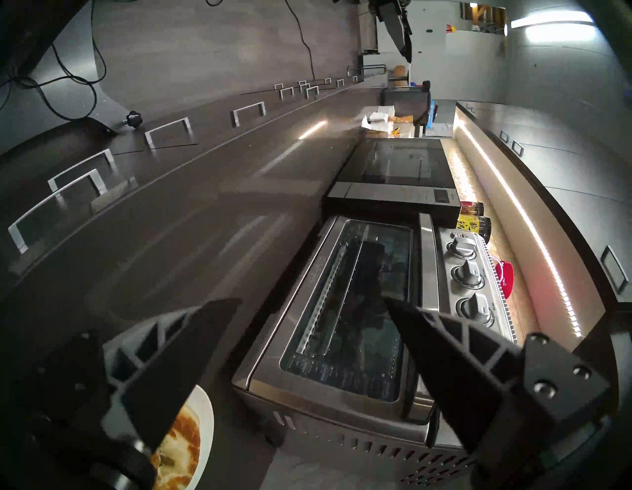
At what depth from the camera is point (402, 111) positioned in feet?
4.90

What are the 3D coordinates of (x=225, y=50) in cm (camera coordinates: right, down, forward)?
(-52.3, -113.2, 127.7)

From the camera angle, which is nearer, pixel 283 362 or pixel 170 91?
pixel 283 362

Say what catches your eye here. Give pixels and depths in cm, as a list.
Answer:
- bagel (178, 444): 16.2 cm

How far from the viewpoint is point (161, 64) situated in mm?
922

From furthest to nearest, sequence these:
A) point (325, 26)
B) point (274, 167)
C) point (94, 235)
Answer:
point (325, 26)
point (274, 167)
point (94, 235)

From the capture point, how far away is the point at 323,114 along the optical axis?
51.9 cm

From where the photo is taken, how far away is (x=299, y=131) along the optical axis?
415mm

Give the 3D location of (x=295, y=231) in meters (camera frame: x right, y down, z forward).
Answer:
(-0.032, -0.016, 0.448)

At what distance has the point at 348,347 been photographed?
0.28 m

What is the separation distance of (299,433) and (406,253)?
319mm

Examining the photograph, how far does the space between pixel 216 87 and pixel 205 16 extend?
0.40 meters

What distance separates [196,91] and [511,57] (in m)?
5.09

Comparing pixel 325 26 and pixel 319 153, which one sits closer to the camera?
pixel 319 153

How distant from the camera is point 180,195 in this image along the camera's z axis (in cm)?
20.3

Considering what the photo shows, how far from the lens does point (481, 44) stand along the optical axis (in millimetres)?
3475

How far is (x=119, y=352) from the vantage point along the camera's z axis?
0.198 feet

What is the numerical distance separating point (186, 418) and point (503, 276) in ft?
2.65
